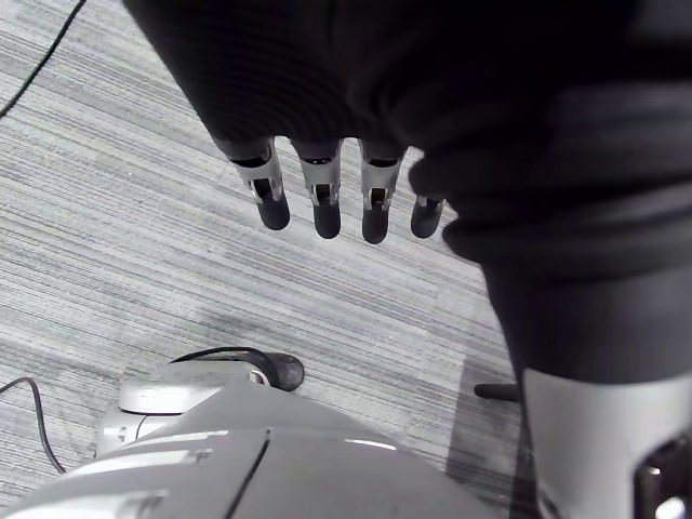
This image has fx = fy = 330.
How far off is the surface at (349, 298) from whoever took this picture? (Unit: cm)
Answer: ~60.9 centimeters
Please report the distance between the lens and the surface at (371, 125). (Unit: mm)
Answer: ~77 millimeters
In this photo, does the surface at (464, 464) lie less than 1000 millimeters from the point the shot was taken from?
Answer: Yes
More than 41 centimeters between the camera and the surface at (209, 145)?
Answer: Yes
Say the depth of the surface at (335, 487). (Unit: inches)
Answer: ~3.3 inches
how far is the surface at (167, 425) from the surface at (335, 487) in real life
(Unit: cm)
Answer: ~9.6 centimeters
